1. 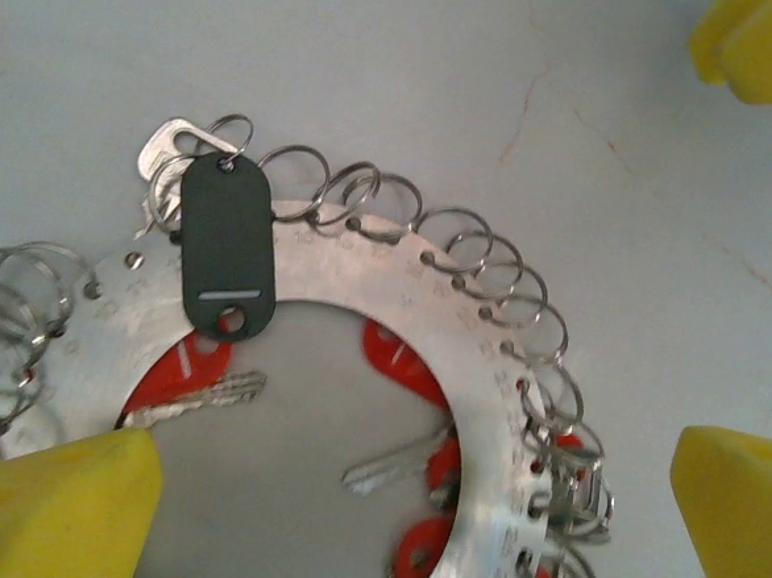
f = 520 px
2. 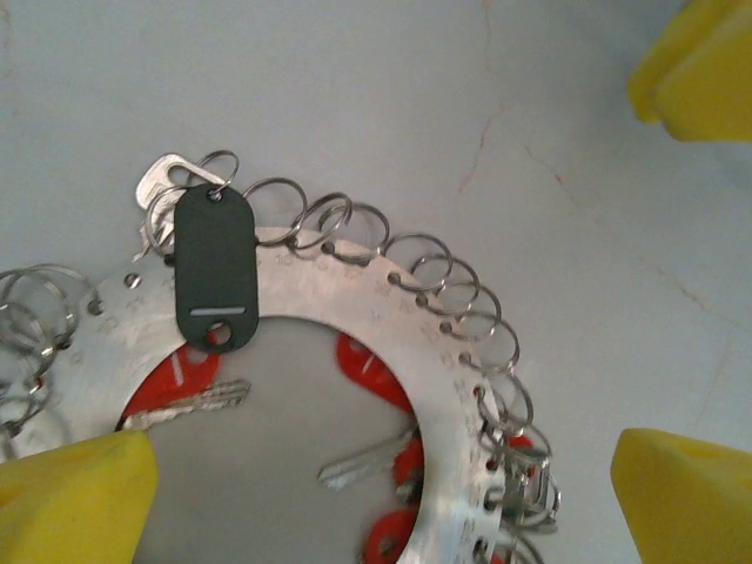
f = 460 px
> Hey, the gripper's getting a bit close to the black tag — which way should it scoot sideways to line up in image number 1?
left
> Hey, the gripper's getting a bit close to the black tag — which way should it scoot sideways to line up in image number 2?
left
